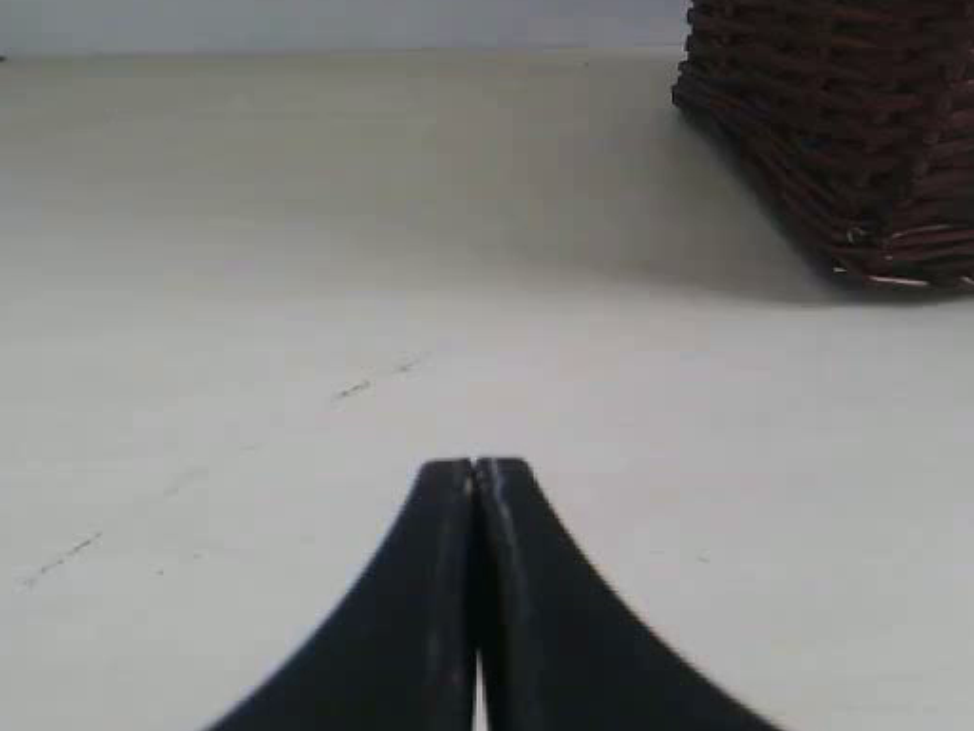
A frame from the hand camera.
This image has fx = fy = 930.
What left-right shift would put the TCP in line with the basket seen at 885,76? [centimeters] Answer in JSON. Use signs: + is left. Answer: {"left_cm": -17.5}
By how much should the gripper move forward to bring its tips level with the basket seen at 885,76? [centimeters] Answer in JSON. Answer: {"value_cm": 30.0}
Tell me whether the hand should shift up or down, as the wrist camera sees it, to point at the basket seen at 885,76. Answer in JSON. Answer: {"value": "up"}
